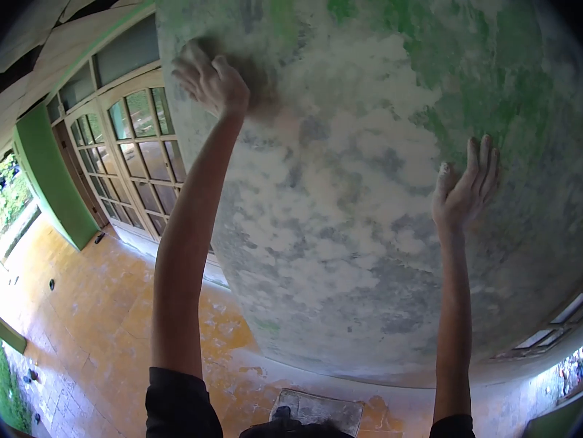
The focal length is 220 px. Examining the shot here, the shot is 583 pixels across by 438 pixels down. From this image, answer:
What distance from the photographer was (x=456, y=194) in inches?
10.37

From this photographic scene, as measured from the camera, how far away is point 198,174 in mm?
257

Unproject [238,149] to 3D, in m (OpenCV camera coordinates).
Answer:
(-0.097, -0.127, 0.388)

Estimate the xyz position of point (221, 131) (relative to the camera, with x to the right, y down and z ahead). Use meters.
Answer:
(-0.093, -0.118, 0.274)

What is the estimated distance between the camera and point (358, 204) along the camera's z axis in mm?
382

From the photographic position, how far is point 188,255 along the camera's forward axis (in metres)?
0.24

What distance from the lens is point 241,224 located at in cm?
52.1

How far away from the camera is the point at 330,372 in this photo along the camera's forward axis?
1317 mm

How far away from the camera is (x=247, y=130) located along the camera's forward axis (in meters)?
0.35

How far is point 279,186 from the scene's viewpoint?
16.12 inches

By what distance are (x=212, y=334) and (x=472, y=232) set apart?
6.471 feet

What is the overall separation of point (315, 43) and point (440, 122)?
7.89 inches

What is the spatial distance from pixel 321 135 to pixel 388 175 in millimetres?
121

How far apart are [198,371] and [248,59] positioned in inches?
16.55

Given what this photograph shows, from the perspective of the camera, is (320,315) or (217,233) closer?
(217,233)

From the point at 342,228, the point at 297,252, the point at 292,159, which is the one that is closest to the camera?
the point at 292,159

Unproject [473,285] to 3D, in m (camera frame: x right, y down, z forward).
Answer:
(0.457, 0.157, 0.402)

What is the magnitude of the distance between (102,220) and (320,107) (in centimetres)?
404.3

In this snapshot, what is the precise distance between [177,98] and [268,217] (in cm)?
31.2

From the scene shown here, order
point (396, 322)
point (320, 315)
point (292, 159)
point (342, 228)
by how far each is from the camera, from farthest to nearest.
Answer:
point (320, 315) → point (396, 322) → point (342, 228) → point (292, 159)

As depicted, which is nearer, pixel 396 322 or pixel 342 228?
pixel 342 228

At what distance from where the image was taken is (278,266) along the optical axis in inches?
22.89

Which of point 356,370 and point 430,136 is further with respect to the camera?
point 356,370
